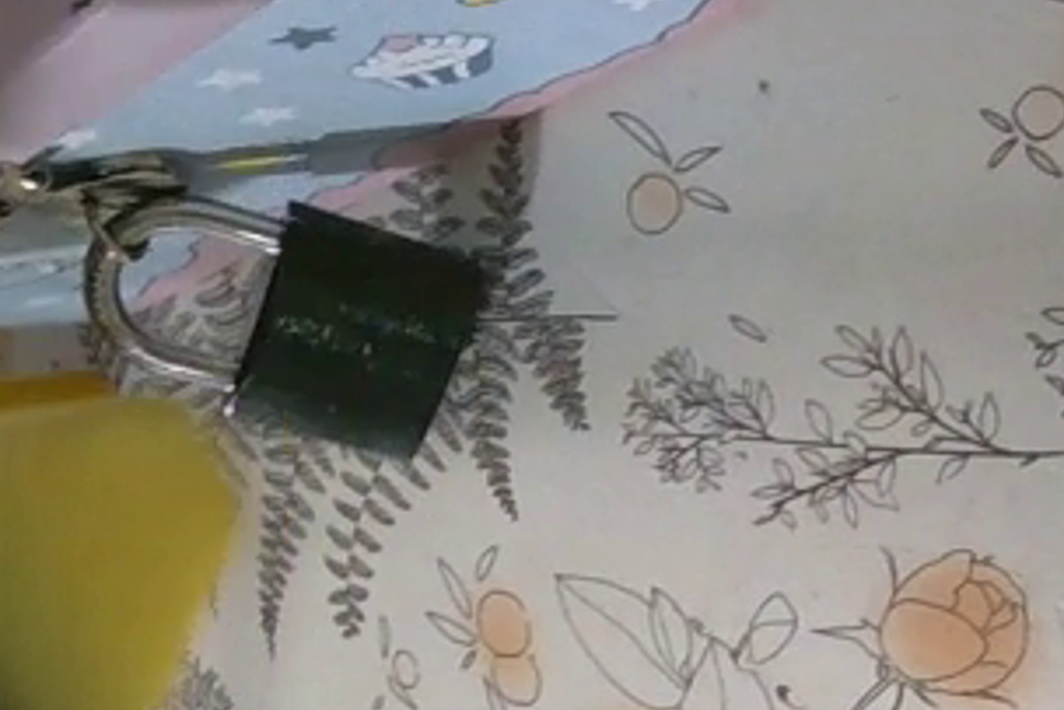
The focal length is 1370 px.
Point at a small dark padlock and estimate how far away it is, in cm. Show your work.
Location: (365, 323)
Endpoints: (88, 259), (453, 369)
Span in the image = sqrt((453 - 88)**2 + (369 - 259)**2) = 381 px
Real span ~ 5.0 cm
Depth = focal length * real span / span in the image = 1370 * 5.0 / 381 = 18.0 cm
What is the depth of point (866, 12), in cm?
15.5
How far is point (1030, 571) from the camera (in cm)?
15.0
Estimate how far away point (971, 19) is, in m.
0.147
